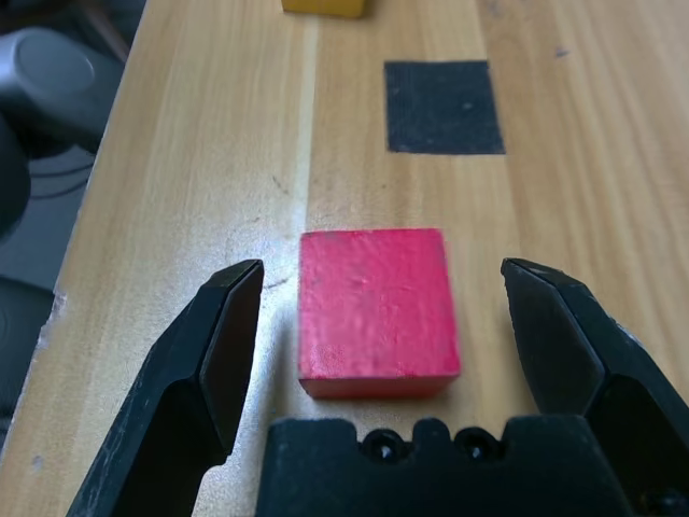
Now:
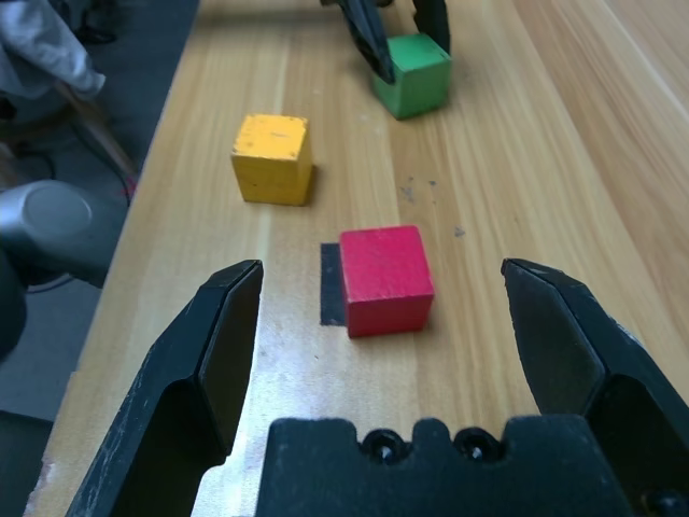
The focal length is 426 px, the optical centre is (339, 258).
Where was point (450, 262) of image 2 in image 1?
[550, 86]
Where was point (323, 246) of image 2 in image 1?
[387, 64]
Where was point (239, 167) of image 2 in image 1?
out of view
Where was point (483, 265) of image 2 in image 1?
[593, 91]
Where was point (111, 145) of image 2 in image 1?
[113, 36]
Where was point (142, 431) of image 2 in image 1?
on the gripper
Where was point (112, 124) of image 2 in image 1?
[113, 14]
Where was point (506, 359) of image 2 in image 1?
[627, 197]
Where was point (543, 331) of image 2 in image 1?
on the gripper
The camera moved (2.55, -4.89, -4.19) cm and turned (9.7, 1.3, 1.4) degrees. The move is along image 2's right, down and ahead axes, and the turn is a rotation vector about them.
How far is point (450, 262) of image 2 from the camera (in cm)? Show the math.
Match in image 1: (550, 86)
Lens distortion: small
With the camera's turn undone = (550, 86) rotated by (-9.7, -1.3, -1.4) degrees = (524, 162)
Parallax in y = 162 - 262 = -100 px
Pixels from centre = 162 - 258 = -96 px
Depth = (focal length * move down - pixels from centre * move ahead) / parallax = (426 * (-4.89) - (-96) * (-4.19)) / (-100) = (-2083.14 - 402.24) / (-100) = -2485.38 / (-100) = 24.9 cm
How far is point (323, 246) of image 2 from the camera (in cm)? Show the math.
Match in image 1: (387, 64)
Lens distortion: small
With the camera's turn undone = (387, 64) rotated by (-9.7, -1.3, -1.4) degrees = (371, 145)
Parallax in y = 145 - 246 = -101 px
Pixels from centre = 145 - 258 = -113 px
Depth = (focal length * move down - pixels from centre * move ahead) / parallax = (426 * (-4.89) - (-113) * (-4.19)) / (-101) = (-2083.14 - 473.47) / (-101) = -2556.61 / (-101) = 25.3 cm
